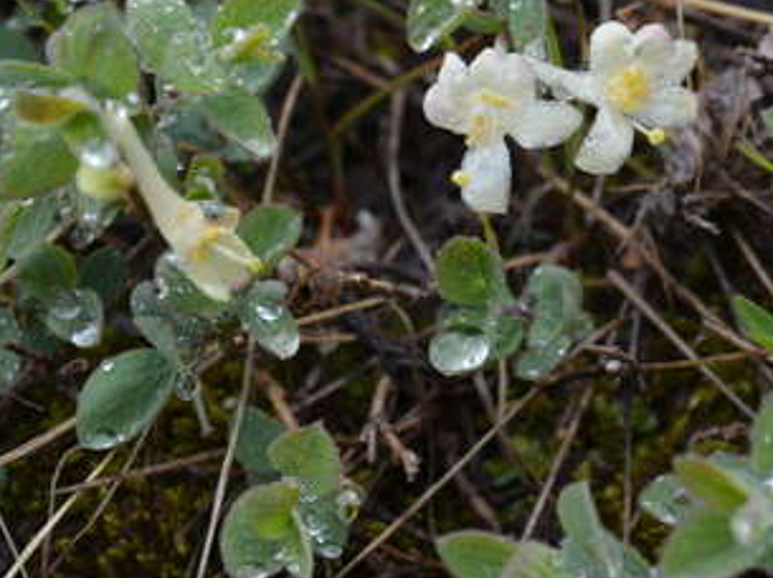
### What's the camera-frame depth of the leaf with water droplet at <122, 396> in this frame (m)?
0.259

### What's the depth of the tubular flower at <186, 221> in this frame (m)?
0.240

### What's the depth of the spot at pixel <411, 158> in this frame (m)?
0.318

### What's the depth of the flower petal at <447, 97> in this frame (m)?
0.251

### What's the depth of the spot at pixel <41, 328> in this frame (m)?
0.273

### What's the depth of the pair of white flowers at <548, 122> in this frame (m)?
0.251

